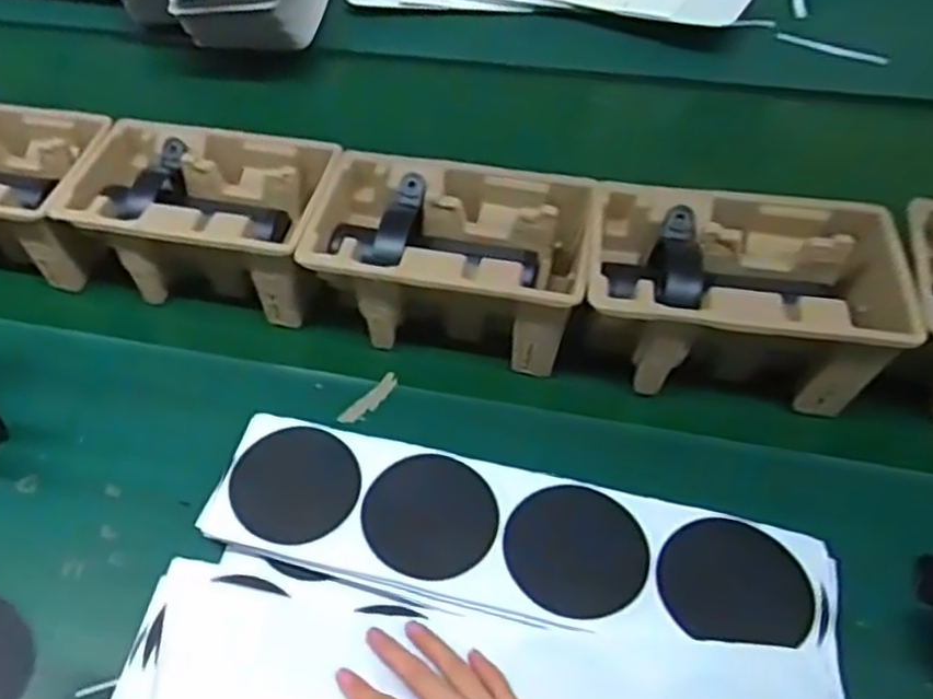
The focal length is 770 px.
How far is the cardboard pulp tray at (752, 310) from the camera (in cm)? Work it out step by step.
Edge pixels: (586, 287), (921, 317)
Actual size ≈ 26.4 cm
Apparent size = sqrt((921 - 586)^2 + (317 - 287)^2) = 336 px
Depth = focal length * actual size / apparent size = 770 * 26.4 / 336 = 60.5 cm
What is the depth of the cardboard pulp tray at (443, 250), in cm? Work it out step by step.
Edge pixels: (297, 242), (585, 292)
Actual size ≈ 24.9 cm
Apparent size = sqrt((585 - 297)^2 + (292 - 242)^2) = 292 px
Depth = focal length * actual size / apparent size = 770 * 24.9 / 292 = 65.7 cm
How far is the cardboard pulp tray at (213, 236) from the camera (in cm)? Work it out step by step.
Edge pixels: (55, 194), (300, 234)
Actual size ≈ 22.8 cm
Apparent size = sqrt((300 - 55)^2 + (234 - 194)^2) = 248 px
Depth = focal length * actual size / apparent size = 770 * 22.8 / 248 = 70.8 cm
